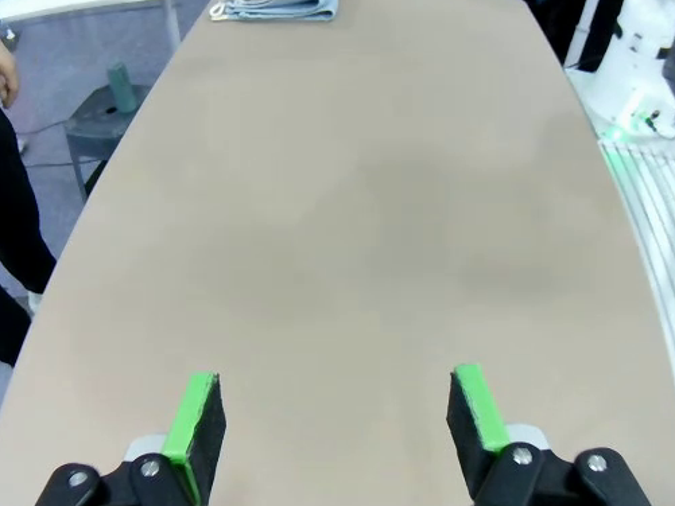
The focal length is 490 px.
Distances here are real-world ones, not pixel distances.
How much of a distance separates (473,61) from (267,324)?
511 mm

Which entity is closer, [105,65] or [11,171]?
[11,171]

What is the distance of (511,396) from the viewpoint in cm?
36.5

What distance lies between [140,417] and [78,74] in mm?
2490

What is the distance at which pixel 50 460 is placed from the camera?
1.037ft

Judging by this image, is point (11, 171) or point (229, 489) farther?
point (11, 171)

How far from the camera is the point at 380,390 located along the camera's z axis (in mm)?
368

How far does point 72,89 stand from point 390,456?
8.168 ft

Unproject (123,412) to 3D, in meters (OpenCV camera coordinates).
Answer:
(-0.169, 0.126, 0.347)

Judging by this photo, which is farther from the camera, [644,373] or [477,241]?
[477,241]

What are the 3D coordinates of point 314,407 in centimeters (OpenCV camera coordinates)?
(-1.7, 11.7, 35.9)

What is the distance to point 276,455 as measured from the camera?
33.5 cm

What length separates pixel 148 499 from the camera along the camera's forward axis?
86mm

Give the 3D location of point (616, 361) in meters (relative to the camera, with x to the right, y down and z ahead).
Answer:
(0.251, 0.097, 0.383)

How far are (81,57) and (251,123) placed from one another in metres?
2.426

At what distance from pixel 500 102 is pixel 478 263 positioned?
0.280 metres

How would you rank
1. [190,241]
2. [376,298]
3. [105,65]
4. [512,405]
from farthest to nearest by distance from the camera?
[105,65], [190,241], [376,298], [512,405]

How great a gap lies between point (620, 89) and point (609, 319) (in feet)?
1.887

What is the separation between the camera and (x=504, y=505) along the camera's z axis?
0.084 m

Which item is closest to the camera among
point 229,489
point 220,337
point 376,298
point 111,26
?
point 229,489

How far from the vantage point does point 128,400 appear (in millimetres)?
354

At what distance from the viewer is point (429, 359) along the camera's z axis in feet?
1.262

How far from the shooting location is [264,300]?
1.363ft
